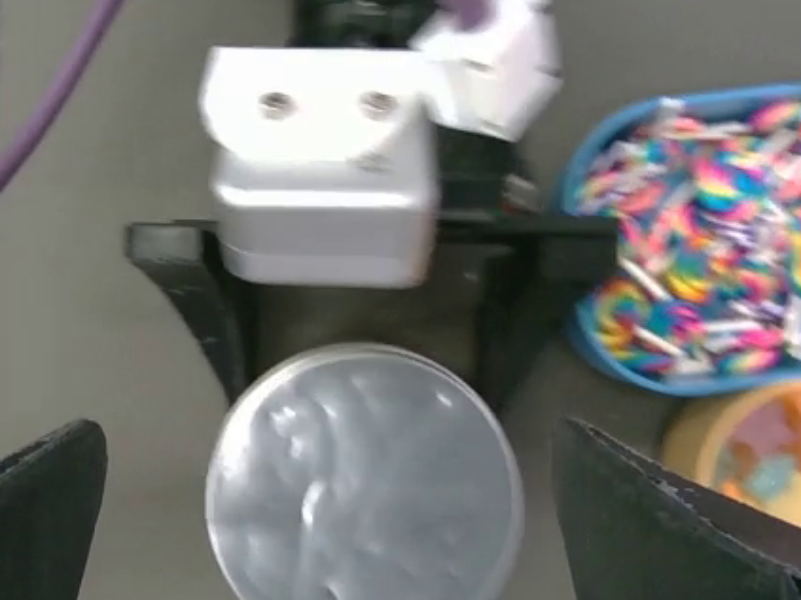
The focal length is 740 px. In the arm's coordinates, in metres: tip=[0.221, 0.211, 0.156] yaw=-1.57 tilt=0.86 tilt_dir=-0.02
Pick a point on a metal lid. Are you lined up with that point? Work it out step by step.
Metal lid: at (364, 483)
Going straight down, the gripper lands at: (325, 416)
Gap right in the image ≈ 0.011 m
Gap up in the image ≈ -0.018 m
Image right, in the arm's axes = (cos(yaw), sin(yaw)) = (cos(-1.57), sin(-1.57)) = (0.001, -1.000)
Image up, in the arm's axes = (-sin(yaw), cos(yaw)) = (1.000, 0.001)
Move = gap right · image right + gap up · image up = 0.011 · (0.001, -1.000) + (-0.018) · (1.000, 0.001) = (-0.018, -0.011) m
New position = tip + move = (0.221, 0.211) + (-0.018, -0.011) = (0.203, 0.200) m
Distance to move = √((-0.018)² + (-0.011)²) = 0.021 m
Lined up (within 0.02 m)? 0.021 ≥ 0.02, so no
